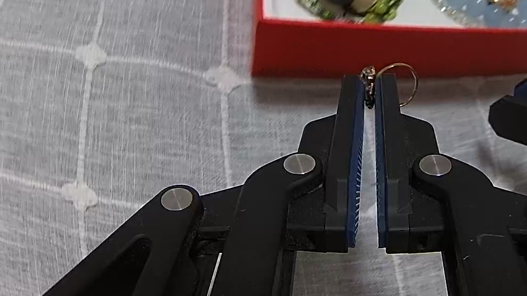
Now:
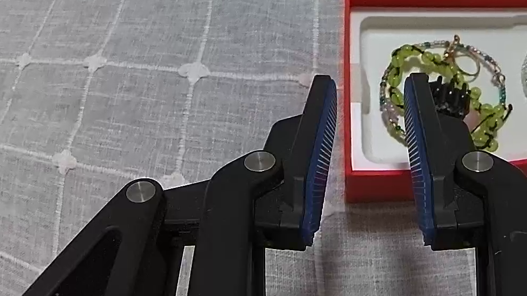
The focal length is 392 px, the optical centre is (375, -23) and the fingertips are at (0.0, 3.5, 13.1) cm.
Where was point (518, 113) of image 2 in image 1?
out of view
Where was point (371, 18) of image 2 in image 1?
out of view
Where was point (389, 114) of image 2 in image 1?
out of view
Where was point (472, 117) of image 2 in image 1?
out of view
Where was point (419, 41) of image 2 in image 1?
out of view
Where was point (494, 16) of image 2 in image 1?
out of view
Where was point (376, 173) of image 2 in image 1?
[283, 21]
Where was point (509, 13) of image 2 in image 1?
out of view
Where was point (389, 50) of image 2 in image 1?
out of view
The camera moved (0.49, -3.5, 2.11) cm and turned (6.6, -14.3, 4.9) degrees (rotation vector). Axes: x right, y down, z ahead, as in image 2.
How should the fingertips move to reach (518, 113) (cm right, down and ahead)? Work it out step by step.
Same point in image 1: out of view, so can't triangulate
Depth ≈ 17.0 cm
Right of the camera ≈ 6.8 cm
Down from the camera ≈ 6.5 cm
From the fingertips = (right, down, depth) - fingertips = (6.8, 6.5, 17.0) - (0.0, 3.5, 13.1) = (6.8, 3.0, 3.9) cm
Would the fingertips close on that exact spot? no
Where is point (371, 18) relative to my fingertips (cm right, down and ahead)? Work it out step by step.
Same point in image 1: out of view, so can't triangulate
Depth ≈ 19.1 cm
Right of the camera = (x - centre x) · depth / focal length = (371 - 375) · 19.1 / 392 = -0.2 cm
Down from the camera = (y - centre y) · depth / focal length = (18 - (-23)) · 19.1 / 392 = 2.0 cm
From the fingertips = (right, down, depth) - fingertips = (-0.2, 2.0, 19.1) - (0.0, 3.5, 13.1) = (-0.2, -1.5, 6.0) cm
Would the fingertips close on that exact spot? no
